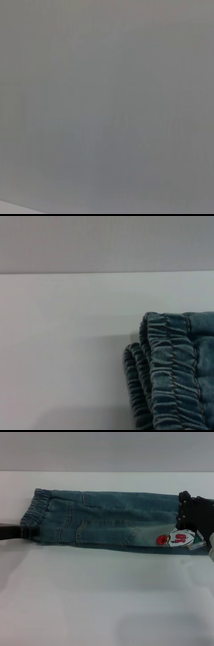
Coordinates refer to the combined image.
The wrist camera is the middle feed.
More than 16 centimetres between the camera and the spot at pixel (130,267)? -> yes
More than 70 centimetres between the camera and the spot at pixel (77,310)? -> no
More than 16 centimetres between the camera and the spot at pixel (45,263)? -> yes
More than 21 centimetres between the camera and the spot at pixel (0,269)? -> yes
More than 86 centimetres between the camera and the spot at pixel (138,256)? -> no
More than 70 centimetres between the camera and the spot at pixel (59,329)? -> no
